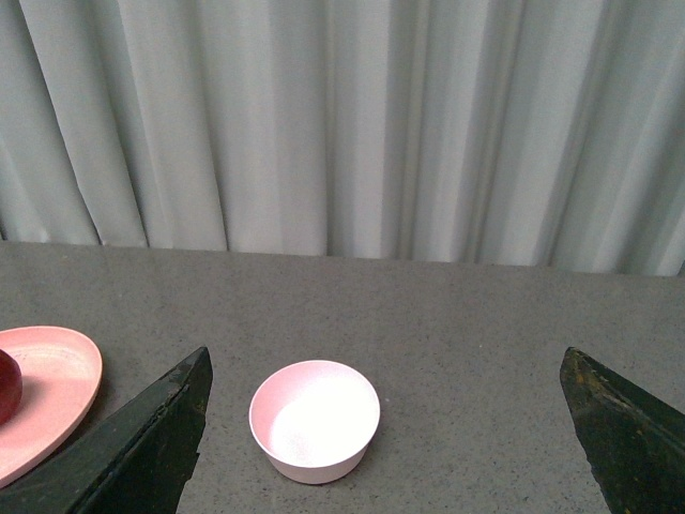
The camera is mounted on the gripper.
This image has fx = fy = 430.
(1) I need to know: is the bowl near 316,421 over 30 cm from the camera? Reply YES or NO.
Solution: YES.
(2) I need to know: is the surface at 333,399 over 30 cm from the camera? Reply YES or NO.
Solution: YES.
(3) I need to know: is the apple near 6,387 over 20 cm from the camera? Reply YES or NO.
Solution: YES.
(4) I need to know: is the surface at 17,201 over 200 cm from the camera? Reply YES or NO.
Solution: NO.
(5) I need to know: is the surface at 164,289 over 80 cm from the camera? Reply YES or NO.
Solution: NO.
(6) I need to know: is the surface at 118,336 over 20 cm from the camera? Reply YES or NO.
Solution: YES.
